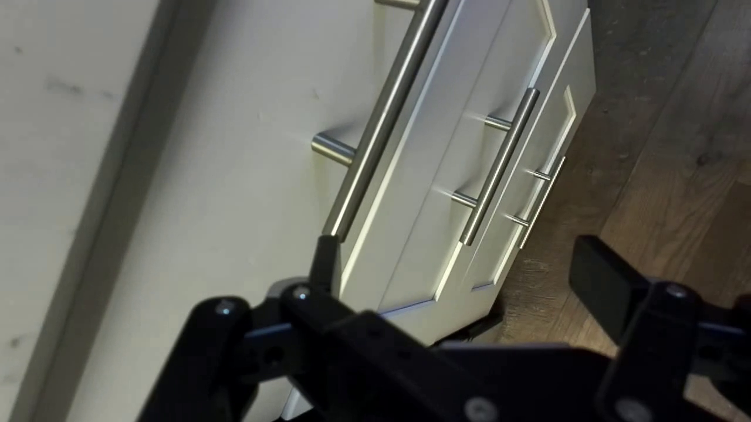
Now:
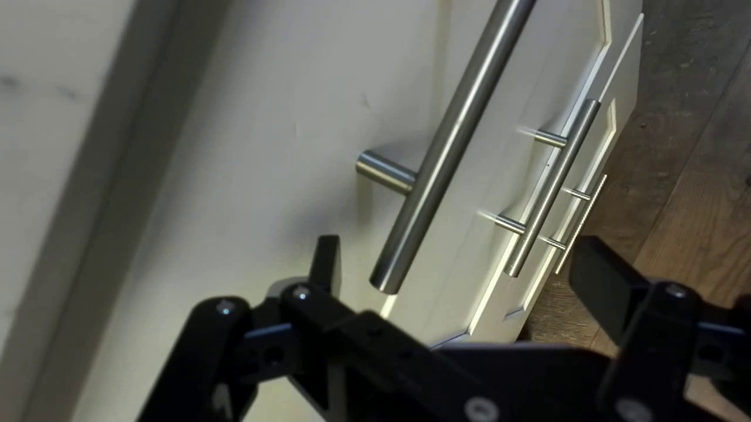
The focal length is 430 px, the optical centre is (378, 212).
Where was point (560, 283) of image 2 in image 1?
[530, 260]
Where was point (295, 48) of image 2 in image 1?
[256, 57]
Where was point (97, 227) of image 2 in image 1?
[119, 185]
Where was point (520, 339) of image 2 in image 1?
[493, 312]
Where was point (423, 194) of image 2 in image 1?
[360, 165]
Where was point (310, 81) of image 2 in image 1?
[269, 80]
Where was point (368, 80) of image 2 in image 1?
[316, 78]
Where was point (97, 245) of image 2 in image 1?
[119, 198]
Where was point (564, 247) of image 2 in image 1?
[528, 224]
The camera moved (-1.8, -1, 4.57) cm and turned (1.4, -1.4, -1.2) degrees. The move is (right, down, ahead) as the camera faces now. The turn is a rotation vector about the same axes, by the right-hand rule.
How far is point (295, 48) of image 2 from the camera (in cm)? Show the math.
Match in image 1: (256, 57)
Lens distortion: small
Without the rotation = (256, 57) rotated by (-1.4, 1.4, 1.2) degrees = (271, 67)
Disparity in x = 271 − 295 = -24 px
Pixels from centre = 271 − 378 = -107 px
Depth = (focal length × move right − pixels from centre × move ahead) / disparity = (430 × (-1.8) − (-107) × 4.57) / (-24) = (-774 − (-488.99)) / (-24) = -285.01 / (-24) = 11.9 cm
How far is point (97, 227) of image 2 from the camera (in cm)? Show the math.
Match in image 1: (119, 185)
Lens distortion: small
Without the rotation = (119, 185) rotated by (-1.4, 1.4, 1.2) degrees = (134, 191)
Disparity in x = 134 − 97 = 37 px
Pixels from centre = 134 − 378 = -244 px
Depth = (focal length × move right − pixels from centre × move ahead) / disparity = (430 × (-1.8) − (-244) × 4.57) / 37 = (-774 − (-1115.08)) / 37 = 341.08 / 37 = 9.2 cm
